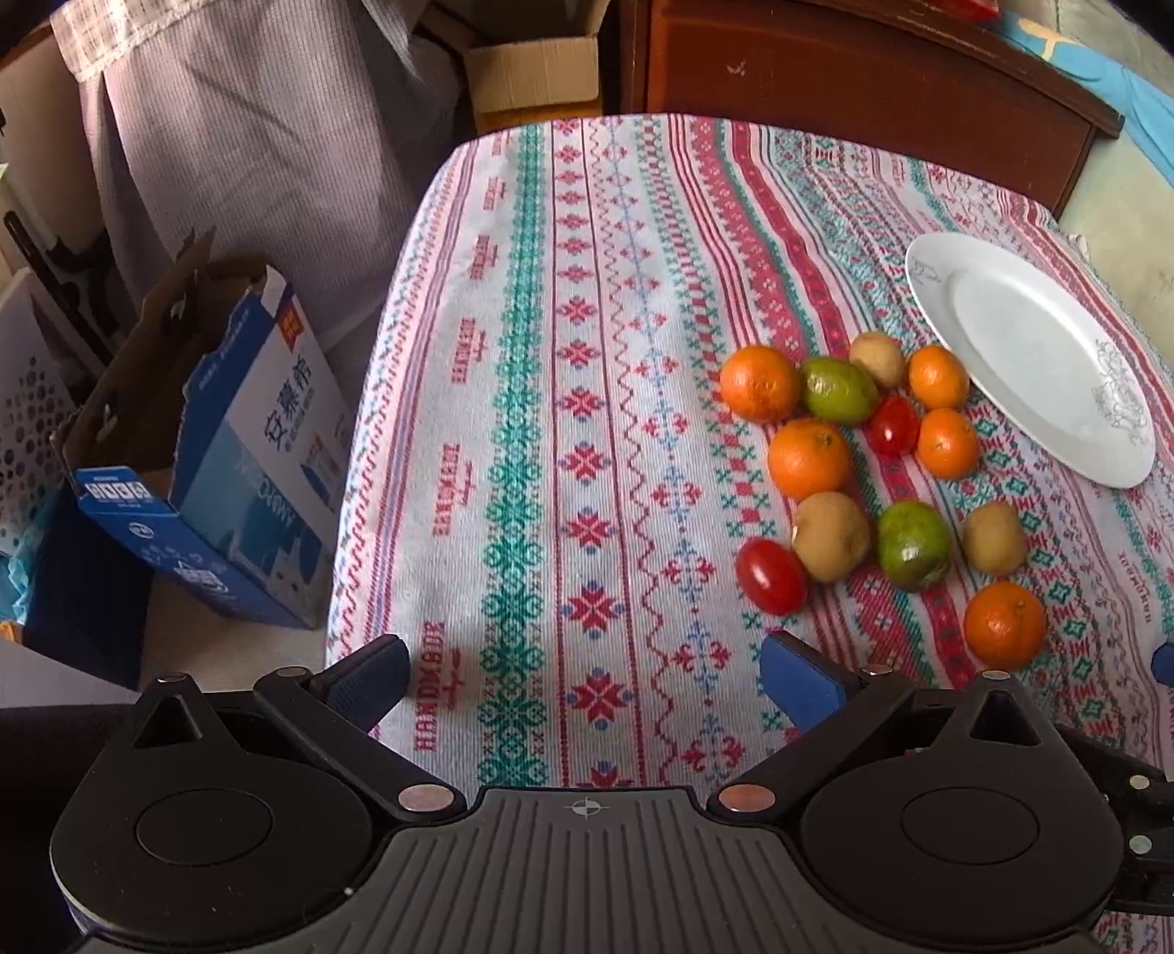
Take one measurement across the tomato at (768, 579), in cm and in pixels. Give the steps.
Physical size: about 2.0 cm
Edges: (749, 599), (794, 554)
Size in the image = sqrt((794 - 749)^2 + (599 - 554)^2) = 64 px
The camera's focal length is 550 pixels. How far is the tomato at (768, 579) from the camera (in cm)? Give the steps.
Distance = focal length * physical size / size in the image = 550 * 2.0 / 64 = 17.2 cm
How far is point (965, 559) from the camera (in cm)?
17.9
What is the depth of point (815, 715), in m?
0.10
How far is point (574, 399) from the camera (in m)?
0.21
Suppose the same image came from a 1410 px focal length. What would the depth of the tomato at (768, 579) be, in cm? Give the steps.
Distance = focal length * physical size / size in the image = 1410 * 2.0 / 64 = 44.1 cm
